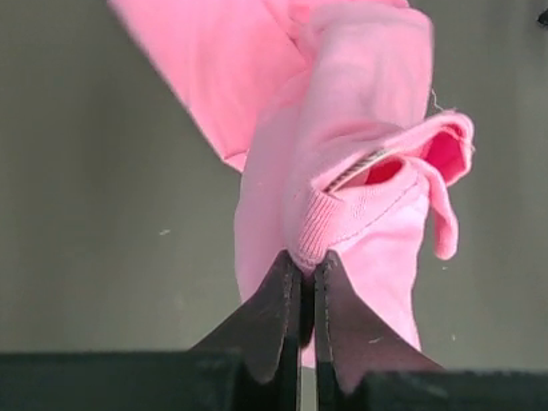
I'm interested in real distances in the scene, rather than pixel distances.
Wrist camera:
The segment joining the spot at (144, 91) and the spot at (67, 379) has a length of 45.1 cm.
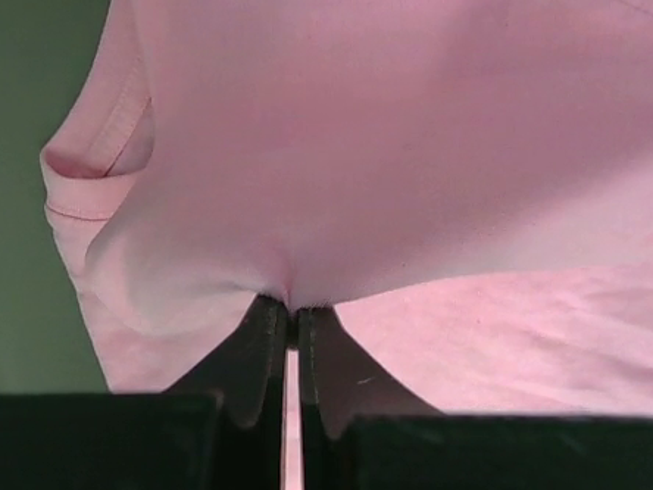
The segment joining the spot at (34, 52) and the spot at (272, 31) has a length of 9.1 cm.
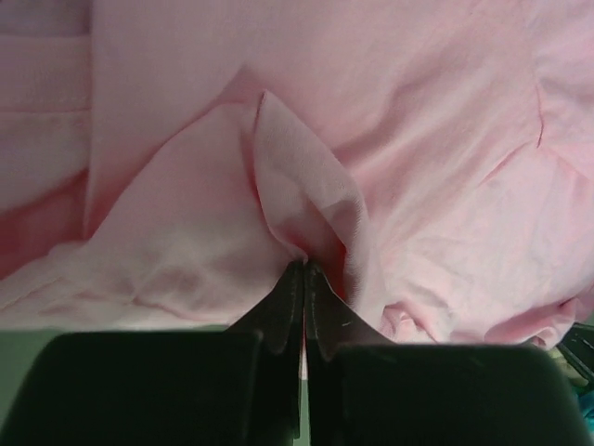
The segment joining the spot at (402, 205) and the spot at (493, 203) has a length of 8.3 cm.
